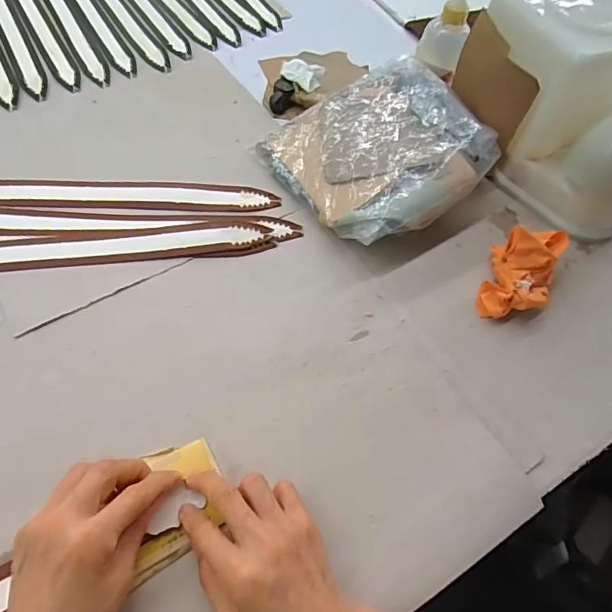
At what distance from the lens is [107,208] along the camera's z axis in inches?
20.01

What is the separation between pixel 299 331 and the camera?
17.02 inches

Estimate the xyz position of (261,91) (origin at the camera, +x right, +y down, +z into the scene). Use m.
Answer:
(-0.061, -0.291, 0.625)

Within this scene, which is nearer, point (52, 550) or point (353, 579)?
point (52, 550)

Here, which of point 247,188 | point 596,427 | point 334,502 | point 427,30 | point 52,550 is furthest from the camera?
point 427,30

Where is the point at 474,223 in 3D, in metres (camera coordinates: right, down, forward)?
(0.193, -0.095, 0.530)

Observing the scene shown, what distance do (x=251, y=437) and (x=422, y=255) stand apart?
0.27 meters

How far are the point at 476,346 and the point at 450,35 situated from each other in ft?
1.30

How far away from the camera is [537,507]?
358 millimetres

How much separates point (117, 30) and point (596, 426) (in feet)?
2.58

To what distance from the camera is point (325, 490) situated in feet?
1.15

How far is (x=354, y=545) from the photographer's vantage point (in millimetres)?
333

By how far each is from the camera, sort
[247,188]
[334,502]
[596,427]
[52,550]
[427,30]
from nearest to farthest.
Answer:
[52,550], [334,502], [596,427], [247,188], [427,30]

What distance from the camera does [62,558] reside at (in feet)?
0.85

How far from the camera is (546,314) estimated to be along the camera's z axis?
45.7cm

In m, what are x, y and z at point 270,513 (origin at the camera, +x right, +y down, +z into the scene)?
(-0.023, 0.136, 0.301)

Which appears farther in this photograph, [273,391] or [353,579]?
[273,391]

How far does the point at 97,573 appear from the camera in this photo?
26.7cm

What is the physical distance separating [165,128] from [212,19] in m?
0.27

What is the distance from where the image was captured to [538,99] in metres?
0.48

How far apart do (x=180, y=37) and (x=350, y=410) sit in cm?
61.0

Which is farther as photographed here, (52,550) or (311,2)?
(311,2)

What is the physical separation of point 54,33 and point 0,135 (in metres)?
0.23
